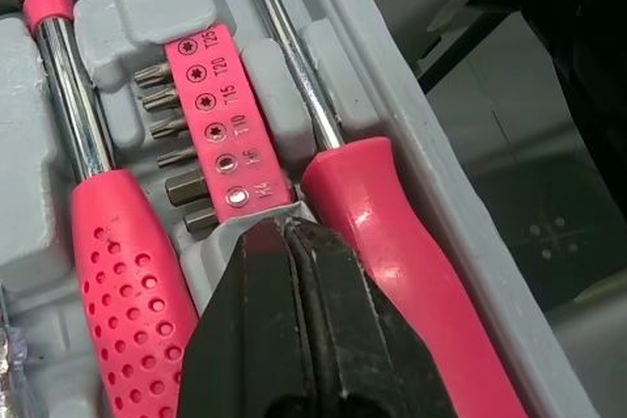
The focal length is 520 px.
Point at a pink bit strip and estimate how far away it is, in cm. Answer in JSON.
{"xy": [210, 112], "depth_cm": 11.3}
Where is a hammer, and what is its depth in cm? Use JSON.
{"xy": [80, 130], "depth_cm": 11.4}
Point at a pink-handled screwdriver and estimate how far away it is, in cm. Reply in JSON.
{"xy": [409, 264], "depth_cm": 9.5}
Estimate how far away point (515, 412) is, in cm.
8.6
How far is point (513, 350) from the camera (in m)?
0.10
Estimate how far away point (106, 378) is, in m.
0.10
